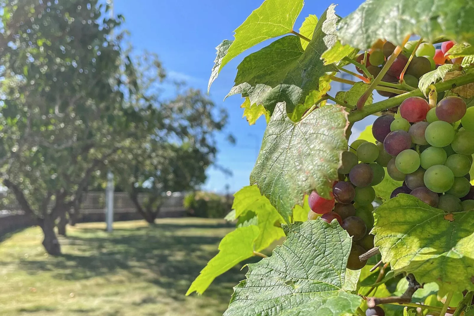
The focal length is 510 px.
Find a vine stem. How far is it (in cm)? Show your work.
Location: (380, 75)
Edges: (358, 108), (409, 35)
Apparent size = √((409 − 358)² + (108 − 35)²) = 89 px
True size ≈ 4.6 cm
Depth = focal length × true size / apparent size = 510 × 4.6 / 89 = 26.4 cm
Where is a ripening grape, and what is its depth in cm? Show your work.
Location: (414, 109)
Edges: (400, 111), (429, 107)
Apparent size = √((429 − 400)² + (111 − 107)²) = 29 px
True size ≈ 1.6 cm
Depth = focal length × true size / apparent size = 510 × 1.6 / 29 = 28.1 cm
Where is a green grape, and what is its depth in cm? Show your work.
Location: (439, 178)
Edges: (423, 177), (453, 179)
Apparent size = √((453 − 423)² + (179 − 177)²) = 30 px
True size ≈ 1.6 cm
Depth = focal length × true size / apparent size = 510 × 1.6 / 30 = 27.2 cm
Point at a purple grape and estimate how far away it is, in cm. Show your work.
Location: (397, 142)
Edges: (384, 148), (409, 135)
Apparent size = √((409 − 384)² + (148 − 135)²) = 28 px
True size ≈ 1.5 cm
Depth = focal length × true size / apparent size = 510 × 1.5 / 28 = 27.3 cm
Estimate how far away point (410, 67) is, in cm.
31.9
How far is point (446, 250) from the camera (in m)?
0.245
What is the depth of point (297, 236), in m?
0.299
